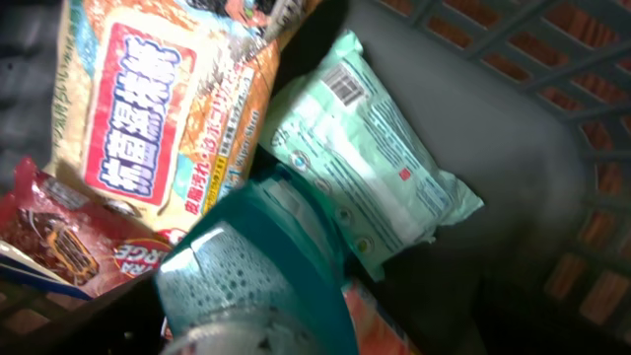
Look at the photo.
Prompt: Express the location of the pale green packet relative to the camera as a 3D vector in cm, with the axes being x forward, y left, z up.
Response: (17.3, -1.1, 2.4)

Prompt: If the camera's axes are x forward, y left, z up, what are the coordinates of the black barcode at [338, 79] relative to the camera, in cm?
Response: (17.4, -1.1, 5.4)

